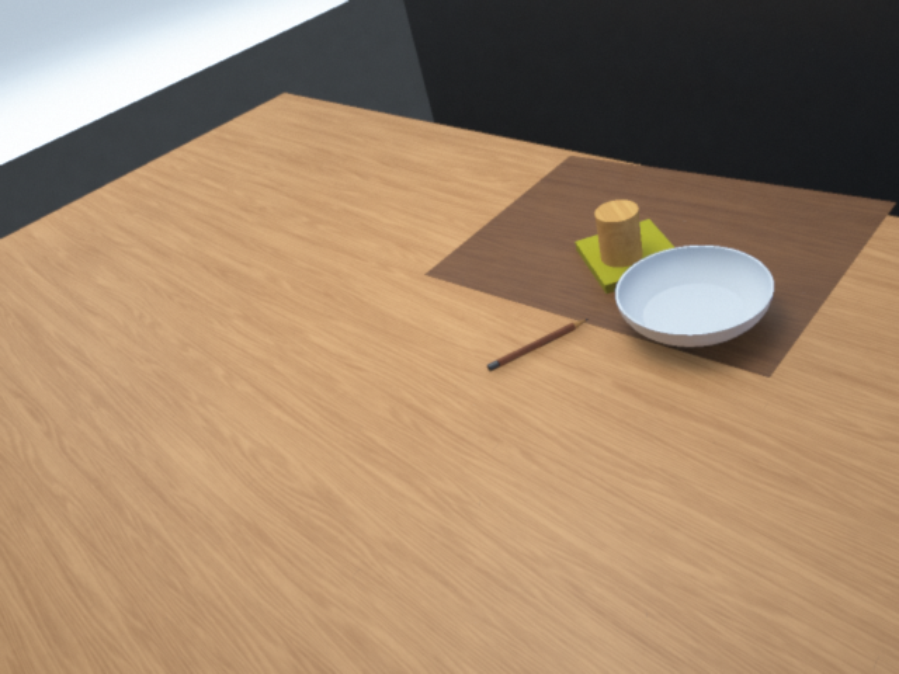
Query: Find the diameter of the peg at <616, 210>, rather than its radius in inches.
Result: 1.6
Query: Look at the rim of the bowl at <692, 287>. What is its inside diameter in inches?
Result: 5.1
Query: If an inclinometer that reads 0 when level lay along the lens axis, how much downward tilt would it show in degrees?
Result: 36
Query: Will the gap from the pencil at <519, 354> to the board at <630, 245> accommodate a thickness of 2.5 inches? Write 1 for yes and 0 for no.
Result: 0
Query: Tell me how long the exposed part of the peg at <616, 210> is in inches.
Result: 2.1
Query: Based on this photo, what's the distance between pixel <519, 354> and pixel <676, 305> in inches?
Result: 5.9
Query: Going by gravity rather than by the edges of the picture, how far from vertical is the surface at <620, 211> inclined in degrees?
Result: 90
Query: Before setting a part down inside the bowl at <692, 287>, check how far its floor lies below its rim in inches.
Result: 1.1
